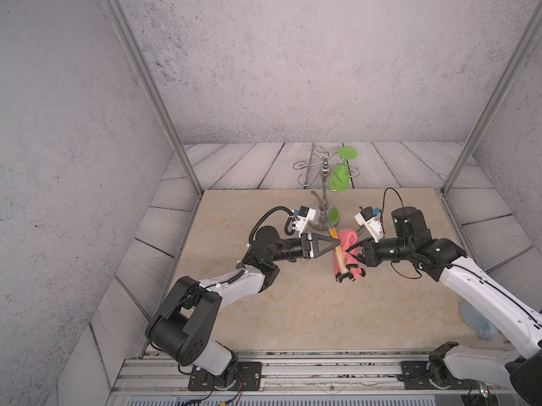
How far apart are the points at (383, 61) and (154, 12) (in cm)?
69.9
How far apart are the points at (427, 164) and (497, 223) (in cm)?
37.0
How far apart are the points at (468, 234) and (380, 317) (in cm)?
57.5
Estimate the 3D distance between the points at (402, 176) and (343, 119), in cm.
42.3
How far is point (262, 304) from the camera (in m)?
0.888
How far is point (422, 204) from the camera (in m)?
1.200
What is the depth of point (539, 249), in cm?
77.9
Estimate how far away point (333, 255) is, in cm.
72.1
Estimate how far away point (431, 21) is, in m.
0.768
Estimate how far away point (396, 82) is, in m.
0.906
